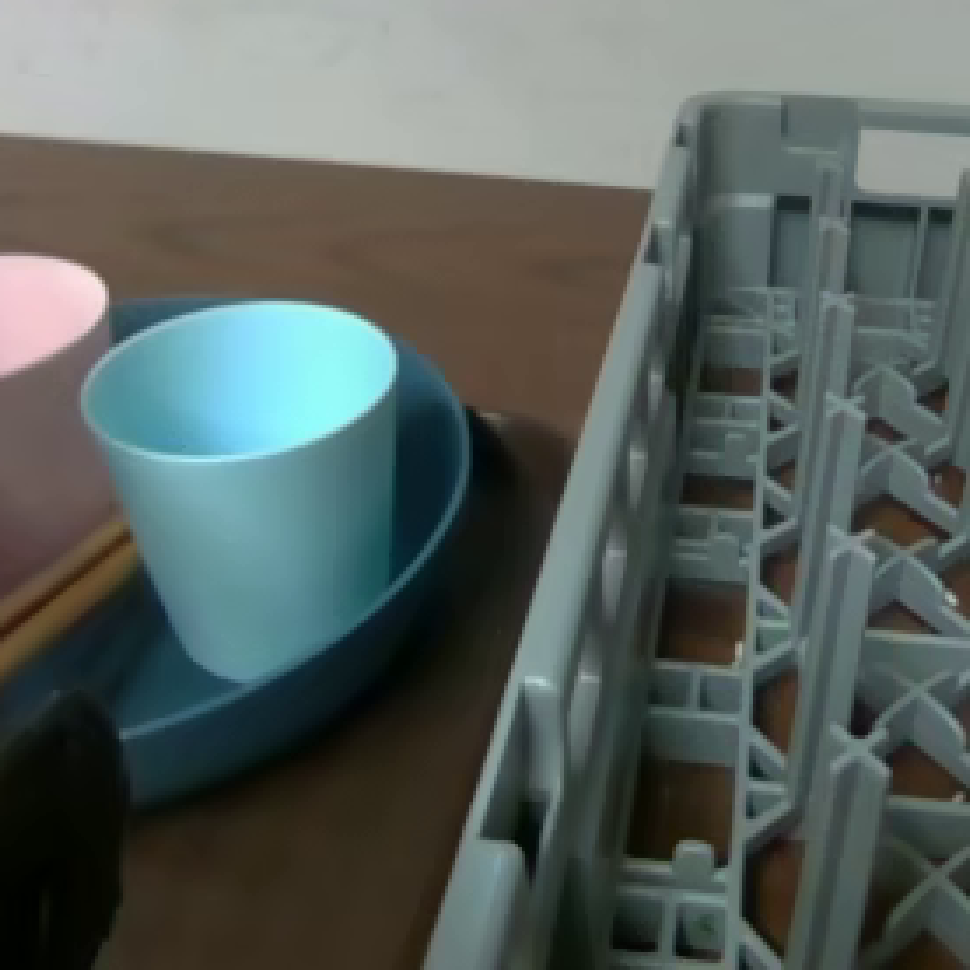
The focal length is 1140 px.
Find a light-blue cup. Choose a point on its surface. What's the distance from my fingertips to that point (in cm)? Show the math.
Where the fingertips would meet: at (656, 780), depth ≈ 9.5 cm
Light-blue cup: at (236, 404), depth ≈ 31.4 cm
Ahead = object depth − fingertip depth = 31.4 − 9.5 = 21.9 cm
Right of the fingertips ≈ -11.7 cm
Down from the fingertips ≈ -2.3 cm
Total distance = √(ahead² + right² + down²) = √(21.9² + (-11.7)² + (-2.3)²) = 24.9 cm
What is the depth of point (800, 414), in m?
0.410
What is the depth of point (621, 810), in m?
0.258
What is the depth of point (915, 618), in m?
0.331
